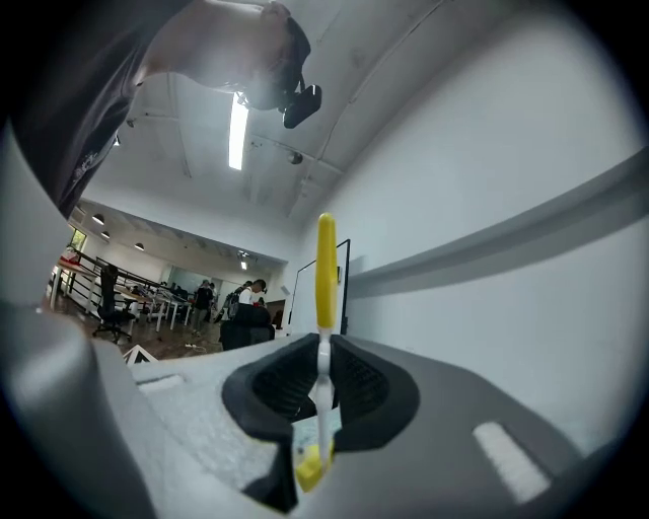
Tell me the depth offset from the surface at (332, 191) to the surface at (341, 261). Roughly -1.22 m.
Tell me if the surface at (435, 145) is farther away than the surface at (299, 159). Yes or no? No.
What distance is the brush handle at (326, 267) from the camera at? Roughly 0.11 m.
